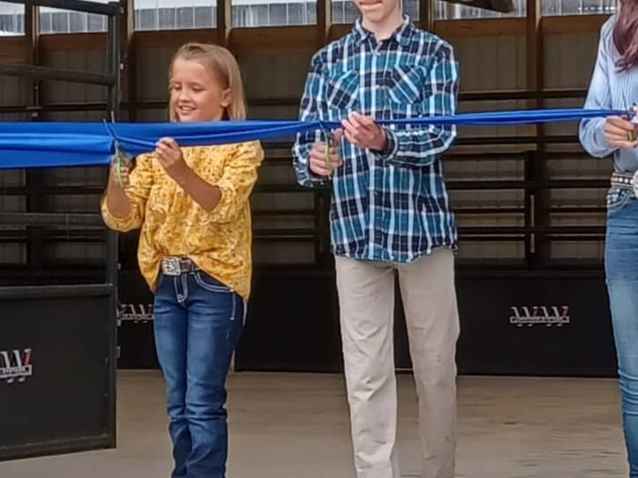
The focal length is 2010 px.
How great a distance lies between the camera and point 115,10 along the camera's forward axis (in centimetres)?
776

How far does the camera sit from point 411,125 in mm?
4603

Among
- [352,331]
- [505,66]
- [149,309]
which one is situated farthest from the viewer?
[505,66]

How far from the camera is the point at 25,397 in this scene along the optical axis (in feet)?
23.0

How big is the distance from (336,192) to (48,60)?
16.6 metres

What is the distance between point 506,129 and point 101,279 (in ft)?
16.1

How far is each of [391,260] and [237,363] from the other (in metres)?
9.30

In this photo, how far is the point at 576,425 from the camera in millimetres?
9146

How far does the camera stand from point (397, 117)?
464 cm

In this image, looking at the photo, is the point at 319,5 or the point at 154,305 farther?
the point at 319,5

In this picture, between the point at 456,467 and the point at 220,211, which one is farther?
the point at 456,467

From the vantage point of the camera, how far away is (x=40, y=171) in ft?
59.6

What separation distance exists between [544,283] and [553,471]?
5.73 meters

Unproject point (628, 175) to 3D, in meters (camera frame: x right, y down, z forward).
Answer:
(0.67, -0.14, 4.35)

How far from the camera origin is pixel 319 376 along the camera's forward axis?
13095 mm

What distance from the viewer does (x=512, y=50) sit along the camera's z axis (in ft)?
64.6

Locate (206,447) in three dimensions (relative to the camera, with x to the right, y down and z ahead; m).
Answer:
(-0.27, 0.50, 4.79)

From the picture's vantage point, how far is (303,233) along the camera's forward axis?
50.5ft

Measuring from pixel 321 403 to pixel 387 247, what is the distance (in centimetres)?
615

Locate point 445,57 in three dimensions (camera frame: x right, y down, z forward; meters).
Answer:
(0.30, -0.43, 4.75)

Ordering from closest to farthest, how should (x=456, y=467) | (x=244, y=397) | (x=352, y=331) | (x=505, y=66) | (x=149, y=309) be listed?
(x=352, y=331), (x=456, y=467), (x=244, y=397), (x=149, y=309), (x=505, y=66)

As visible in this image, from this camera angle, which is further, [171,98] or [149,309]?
[149,309]

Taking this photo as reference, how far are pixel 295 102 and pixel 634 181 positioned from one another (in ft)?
51.7
